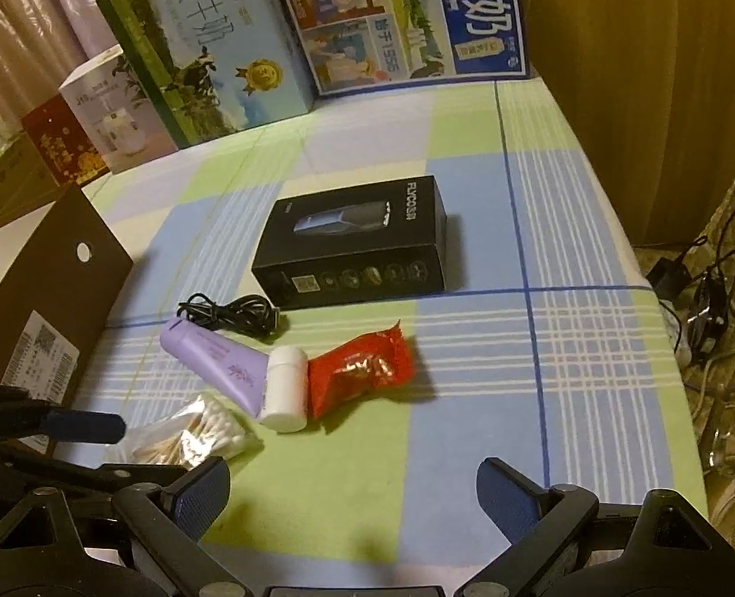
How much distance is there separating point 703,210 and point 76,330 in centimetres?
102.6

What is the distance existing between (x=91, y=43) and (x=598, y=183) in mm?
1703

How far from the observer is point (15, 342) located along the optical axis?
27.0 centimetres

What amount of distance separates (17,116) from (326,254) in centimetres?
207.4

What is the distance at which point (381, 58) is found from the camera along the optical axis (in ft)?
1.700

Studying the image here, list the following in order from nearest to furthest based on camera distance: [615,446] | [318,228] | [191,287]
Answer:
[615,446], [318,228], [191,287]

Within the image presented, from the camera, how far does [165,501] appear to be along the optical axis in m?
0.089

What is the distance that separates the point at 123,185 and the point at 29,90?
5.048 ft

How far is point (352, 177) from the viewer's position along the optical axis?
0.427 metres

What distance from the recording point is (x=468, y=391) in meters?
0.253

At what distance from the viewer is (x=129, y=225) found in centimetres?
49.4

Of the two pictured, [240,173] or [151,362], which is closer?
[151,362]

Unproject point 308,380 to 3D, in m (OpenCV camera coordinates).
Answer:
(-0.035, 0.049, 0.264)

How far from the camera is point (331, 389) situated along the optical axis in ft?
0.817

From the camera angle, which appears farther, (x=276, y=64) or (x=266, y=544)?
(x=276, y=64)

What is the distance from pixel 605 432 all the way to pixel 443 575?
0.116 meters

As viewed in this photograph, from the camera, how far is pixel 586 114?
0.624m

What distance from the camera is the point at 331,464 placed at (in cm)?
24.2

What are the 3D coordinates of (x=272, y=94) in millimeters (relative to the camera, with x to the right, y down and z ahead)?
(-119, -268, 534)

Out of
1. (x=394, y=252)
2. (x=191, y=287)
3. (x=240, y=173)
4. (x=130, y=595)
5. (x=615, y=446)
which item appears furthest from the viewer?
(x=240, y=173)

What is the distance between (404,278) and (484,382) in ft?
0.286

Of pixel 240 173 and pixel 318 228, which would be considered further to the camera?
pixel 240 173

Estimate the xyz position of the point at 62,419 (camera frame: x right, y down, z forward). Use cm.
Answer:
(-17.1, 6.3, 20.4)
